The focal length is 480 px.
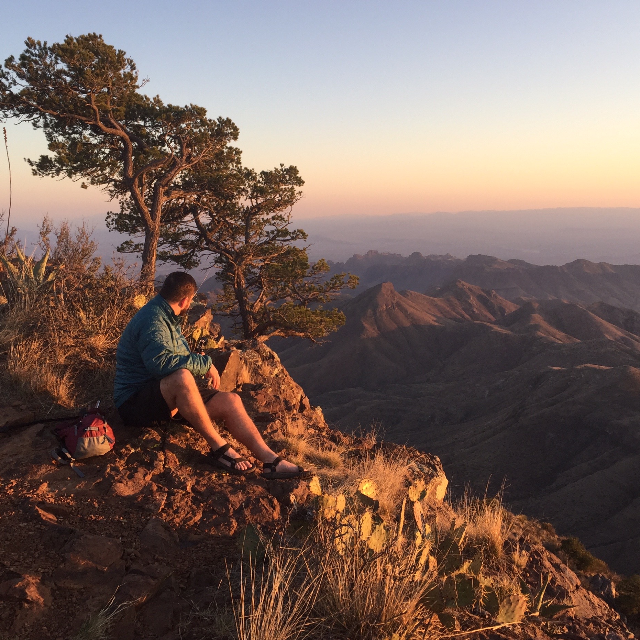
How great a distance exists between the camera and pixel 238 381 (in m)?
6.27

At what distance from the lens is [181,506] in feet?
10.5

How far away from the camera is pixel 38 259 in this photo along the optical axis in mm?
7789

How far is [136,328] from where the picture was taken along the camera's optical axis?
11.9 ft

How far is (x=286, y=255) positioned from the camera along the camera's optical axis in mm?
15024

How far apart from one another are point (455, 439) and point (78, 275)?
35.2 metres

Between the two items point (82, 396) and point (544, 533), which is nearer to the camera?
point (82, 396)

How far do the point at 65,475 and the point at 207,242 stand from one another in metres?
12.2

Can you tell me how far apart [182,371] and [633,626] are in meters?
6.26

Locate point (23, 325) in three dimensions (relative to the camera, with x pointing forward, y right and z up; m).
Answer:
(5.21, -3.19, -0.05)

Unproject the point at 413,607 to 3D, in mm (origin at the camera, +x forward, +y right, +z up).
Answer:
(2191, 428, -1309)

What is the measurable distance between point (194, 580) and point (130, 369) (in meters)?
1.71

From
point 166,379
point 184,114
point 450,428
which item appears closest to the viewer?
point 166,379

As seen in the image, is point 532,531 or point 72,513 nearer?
point 72,513

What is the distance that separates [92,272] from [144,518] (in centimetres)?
441

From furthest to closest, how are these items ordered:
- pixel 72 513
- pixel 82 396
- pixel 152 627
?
pixel 82 396
pixel 72 513
pixel 152 627

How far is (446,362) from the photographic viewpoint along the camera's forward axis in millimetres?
64442

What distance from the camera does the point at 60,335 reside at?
5111 millimetres

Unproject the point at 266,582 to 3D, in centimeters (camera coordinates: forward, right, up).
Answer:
(234, -26, -127)

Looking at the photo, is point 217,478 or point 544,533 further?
point 544,533

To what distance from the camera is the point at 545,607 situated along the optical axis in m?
2.95

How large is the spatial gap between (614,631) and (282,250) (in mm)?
12685

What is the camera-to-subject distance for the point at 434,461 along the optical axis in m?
6.77
